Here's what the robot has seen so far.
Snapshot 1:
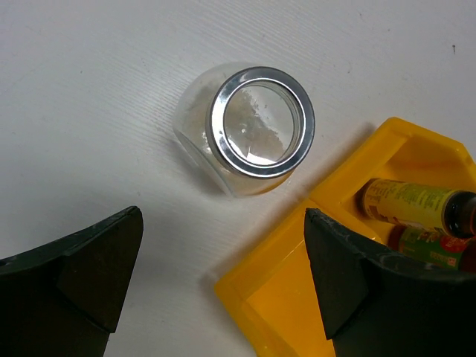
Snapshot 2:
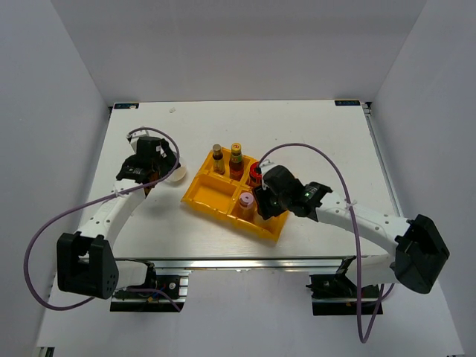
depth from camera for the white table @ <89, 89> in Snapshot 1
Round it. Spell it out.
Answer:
ten inches
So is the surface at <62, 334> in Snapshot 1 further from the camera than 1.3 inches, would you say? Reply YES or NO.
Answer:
YES
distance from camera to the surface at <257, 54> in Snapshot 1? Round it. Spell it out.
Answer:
eleven inches
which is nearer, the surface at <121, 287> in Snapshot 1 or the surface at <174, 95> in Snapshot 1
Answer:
the surface at <121, 287> in Snapshot 1
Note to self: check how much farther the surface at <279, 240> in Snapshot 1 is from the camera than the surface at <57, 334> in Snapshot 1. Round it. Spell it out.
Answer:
seven inches
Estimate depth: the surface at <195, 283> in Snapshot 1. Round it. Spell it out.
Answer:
eleven inches
